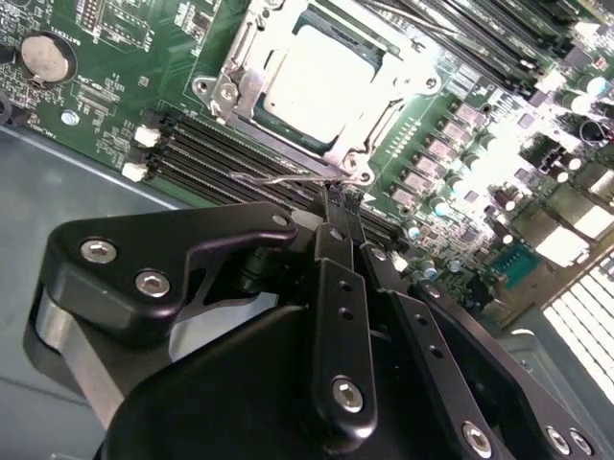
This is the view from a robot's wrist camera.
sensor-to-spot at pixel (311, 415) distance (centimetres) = 6.1
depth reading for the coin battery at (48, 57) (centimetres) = 16.9
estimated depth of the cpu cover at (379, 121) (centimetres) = 18.5
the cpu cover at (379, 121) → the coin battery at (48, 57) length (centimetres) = 15.4
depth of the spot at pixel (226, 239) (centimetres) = 9.5
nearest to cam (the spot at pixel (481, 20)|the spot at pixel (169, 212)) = spot at pixel (169, 212)
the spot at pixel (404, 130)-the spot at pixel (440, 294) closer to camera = spot at pixel (440, 294)
